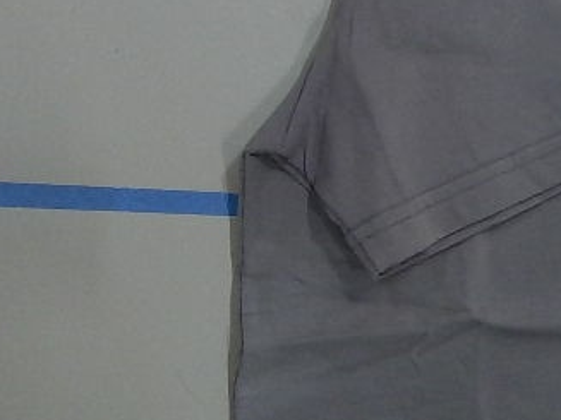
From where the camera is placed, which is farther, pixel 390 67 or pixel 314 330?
pixel 390 67

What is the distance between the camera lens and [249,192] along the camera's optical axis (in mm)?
344

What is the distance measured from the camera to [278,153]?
0.35 meters

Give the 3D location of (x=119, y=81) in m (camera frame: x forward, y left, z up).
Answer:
(0.345, 0.069, 0.055)

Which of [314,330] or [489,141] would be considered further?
[489,141]

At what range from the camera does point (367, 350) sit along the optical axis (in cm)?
34.1

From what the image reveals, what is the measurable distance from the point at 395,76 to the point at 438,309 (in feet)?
0.36

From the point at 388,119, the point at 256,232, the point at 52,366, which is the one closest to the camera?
the point at 52,366

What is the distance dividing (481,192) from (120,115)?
16.5 cm

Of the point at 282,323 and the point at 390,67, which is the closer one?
the point at 282,323

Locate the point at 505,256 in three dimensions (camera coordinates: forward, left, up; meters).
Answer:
(0.360, -0.102, -0.021)

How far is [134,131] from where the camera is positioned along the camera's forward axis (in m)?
0.34

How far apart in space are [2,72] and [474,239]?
0.22 metres

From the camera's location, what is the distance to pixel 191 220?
0.34 meters

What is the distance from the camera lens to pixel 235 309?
0.34m

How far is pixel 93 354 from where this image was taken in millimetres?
322

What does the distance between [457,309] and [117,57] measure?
0.18 meters

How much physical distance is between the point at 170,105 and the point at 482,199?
0.15 m

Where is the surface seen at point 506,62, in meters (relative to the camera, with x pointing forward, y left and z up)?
(0.381, -0.111, 0.072)

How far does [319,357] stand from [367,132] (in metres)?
0.10

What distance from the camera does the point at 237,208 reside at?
1.128 ft

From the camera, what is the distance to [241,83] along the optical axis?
0.35m

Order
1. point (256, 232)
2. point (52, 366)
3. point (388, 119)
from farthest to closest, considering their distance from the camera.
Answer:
point (388, 119), point (256, 232), point (52, 366)
